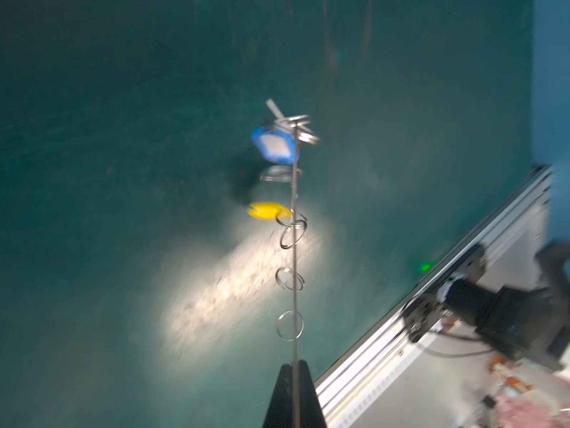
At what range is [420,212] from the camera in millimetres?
343

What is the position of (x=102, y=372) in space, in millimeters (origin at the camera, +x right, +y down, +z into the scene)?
(-168, 135, 211)

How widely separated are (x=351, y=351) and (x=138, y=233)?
0.32 meters

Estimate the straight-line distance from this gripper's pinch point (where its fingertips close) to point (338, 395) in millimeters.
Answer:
341

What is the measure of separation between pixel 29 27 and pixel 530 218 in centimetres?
73.0

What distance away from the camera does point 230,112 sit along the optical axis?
216 millimetres

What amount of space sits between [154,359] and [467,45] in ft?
1.61

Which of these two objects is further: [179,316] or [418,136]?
[418,136]

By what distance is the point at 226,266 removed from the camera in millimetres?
240

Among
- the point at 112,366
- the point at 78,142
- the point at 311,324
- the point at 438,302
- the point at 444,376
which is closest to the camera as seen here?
the point at 78,142

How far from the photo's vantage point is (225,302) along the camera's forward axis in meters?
0.25

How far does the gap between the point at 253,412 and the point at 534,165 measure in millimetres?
620

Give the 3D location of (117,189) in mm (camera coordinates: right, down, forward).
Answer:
(-130, -17, 193)

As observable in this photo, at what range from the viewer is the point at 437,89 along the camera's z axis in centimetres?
30.6

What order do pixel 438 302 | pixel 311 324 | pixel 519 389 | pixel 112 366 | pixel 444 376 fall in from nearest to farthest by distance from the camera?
pixel 112 366 < pixel 311 324 < pixel 438 302 < pixel 444 376 < pixel 519 389

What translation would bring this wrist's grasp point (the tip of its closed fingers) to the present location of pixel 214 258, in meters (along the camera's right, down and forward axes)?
(-0.070, -0.018, 0.145)

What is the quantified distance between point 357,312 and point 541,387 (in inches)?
21.45

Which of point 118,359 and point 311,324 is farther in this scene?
point 311,324

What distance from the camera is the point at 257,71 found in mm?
218

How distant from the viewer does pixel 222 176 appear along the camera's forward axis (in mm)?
223

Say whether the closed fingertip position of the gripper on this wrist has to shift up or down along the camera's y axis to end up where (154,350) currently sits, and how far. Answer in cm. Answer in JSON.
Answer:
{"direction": "down", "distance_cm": 6.5}

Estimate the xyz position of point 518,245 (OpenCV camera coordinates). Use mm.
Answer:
(485, 62, 478)

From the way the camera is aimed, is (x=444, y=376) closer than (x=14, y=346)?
No

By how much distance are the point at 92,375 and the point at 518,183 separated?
67.2cm

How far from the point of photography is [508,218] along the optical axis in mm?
439

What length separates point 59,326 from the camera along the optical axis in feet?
0.63

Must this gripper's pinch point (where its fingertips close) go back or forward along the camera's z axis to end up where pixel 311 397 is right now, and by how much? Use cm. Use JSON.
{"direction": "back", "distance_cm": 1.8}
